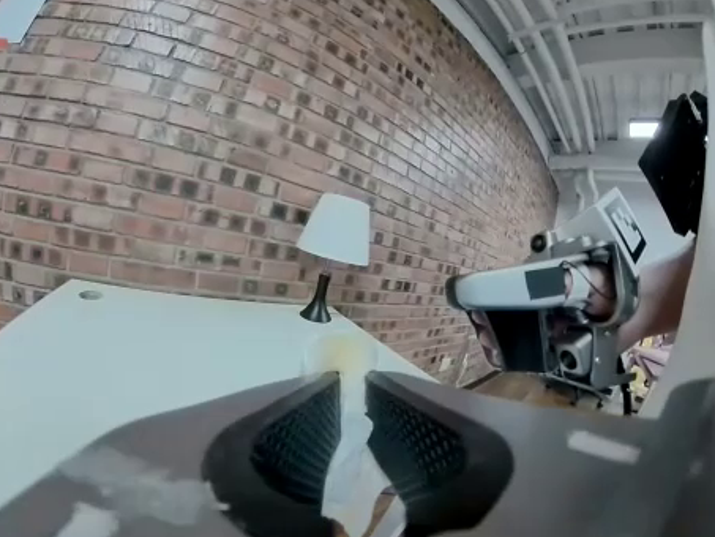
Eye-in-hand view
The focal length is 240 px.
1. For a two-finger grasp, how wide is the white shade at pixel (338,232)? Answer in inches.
6.4 in
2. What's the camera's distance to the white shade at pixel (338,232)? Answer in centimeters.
61.9 cm
